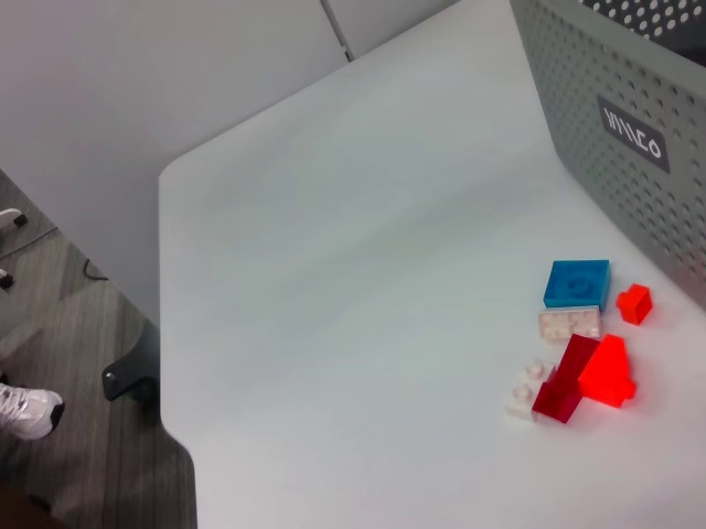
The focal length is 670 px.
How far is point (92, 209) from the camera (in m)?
0.735
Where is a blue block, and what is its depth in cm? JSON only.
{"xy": [579, 283], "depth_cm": 38.4}
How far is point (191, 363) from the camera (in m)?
0.495
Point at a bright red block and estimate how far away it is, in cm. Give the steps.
Pixel: (633, 302)
Opposite edges: (622, 317), (646, 287)
Apparent size = sqrt((646 - 622)^2 + (317 - 287)^2) = 38 px
Real size ≈ 2.0 cm
Depth = focal length * real size / apparent size = 670 * 2.0 / 38 = 35.3 cm
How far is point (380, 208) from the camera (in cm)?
52.6
